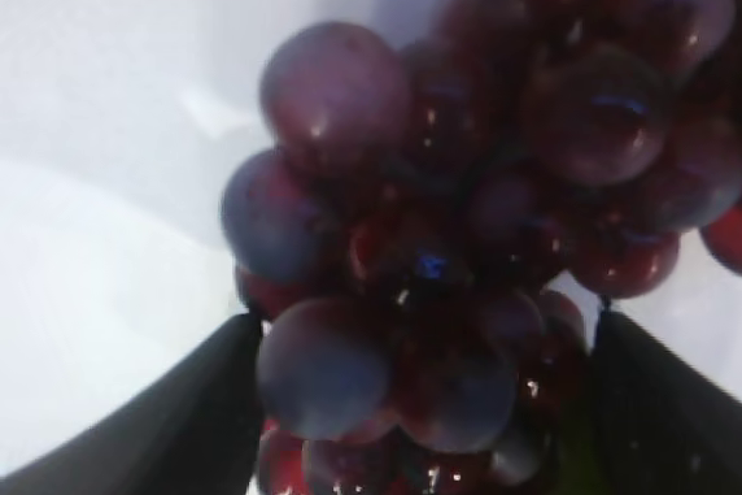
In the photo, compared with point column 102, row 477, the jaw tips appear higher.
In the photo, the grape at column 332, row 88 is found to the left of the gripper.
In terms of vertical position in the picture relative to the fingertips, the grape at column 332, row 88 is further up.
